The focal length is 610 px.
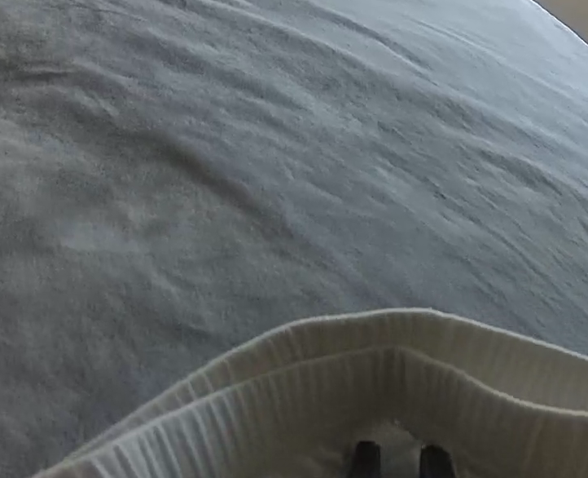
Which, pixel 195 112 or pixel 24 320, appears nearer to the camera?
pixel 24 320

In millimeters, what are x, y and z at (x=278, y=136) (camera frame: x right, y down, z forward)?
(-7, -43, 258)

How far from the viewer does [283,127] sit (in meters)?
0.266

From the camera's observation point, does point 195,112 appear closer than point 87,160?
No

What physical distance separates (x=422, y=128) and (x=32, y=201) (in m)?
0.237

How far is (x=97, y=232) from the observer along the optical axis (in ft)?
0.560

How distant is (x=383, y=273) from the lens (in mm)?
219

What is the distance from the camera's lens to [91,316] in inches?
5.83

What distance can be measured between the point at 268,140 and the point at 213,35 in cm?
8.9

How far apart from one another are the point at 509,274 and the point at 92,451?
214mm

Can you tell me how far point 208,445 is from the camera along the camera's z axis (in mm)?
126

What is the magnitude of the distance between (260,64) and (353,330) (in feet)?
0.612

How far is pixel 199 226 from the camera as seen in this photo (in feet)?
0.630

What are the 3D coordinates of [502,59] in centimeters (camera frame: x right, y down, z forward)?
(21.0, -19.3, 59.2)

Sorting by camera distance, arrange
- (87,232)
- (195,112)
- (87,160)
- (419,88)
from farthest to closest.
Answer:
(419,88), (195,112), (87,160), (87,232)

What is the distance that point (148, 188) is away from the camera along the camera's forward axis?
196mm

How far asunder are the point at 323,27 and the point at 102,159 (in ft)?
0.770

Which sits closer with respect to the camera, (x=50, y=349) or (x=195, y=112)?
(x=50, y=349)

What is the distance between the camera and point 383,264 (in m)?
0.223

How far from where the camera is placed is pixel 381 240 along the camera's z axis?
234 mm

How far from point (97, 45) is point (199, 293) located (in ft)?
0.451

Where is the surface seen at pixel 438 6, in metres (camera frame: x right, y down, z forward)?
(0.153, -0.266, 0.640)

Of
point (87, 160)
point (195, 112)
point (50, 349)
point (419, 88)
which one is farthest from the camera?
point (419, 88)
